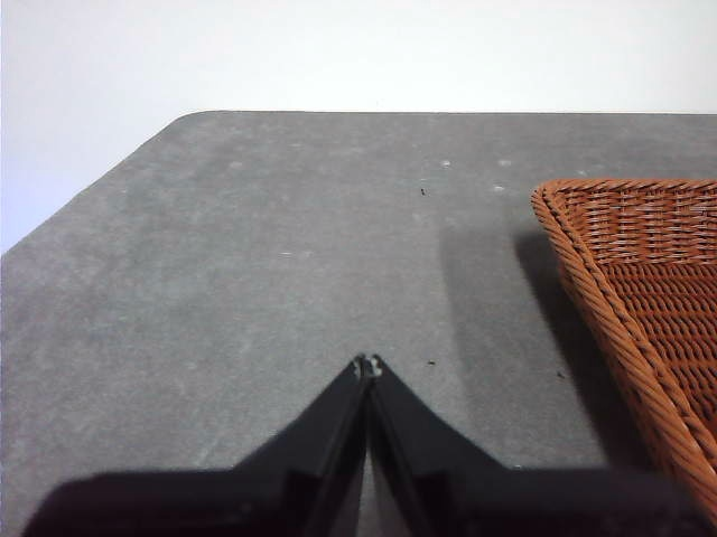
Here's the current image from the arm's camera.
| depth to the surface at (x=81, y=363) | 30 centimeters |
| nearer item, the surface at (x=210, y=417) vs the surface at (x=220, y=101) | the surface at (x=210, y=417) |
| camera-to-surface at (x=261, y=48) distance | 68 centimeters |
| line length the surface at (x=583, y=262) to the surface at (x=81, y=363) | 29 centimeters |
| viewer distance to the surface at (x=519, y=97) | 70 centimeters |
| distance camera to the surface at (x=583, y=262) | 28 centimeters |
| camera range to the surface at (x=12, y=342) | 31 centimeters |
